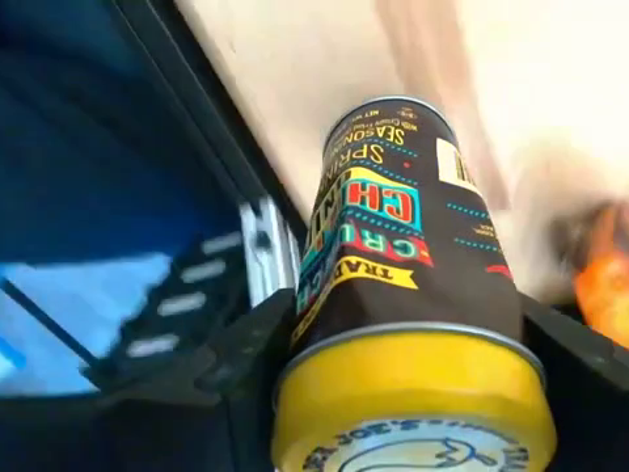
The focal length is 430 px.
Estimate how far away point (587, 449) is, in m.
0.069
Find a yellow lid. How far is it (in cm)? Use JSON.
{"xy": [401, 400], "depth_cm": 5.9}
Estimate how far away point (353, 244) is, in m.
0.078
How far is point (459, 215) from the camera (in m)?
0.097
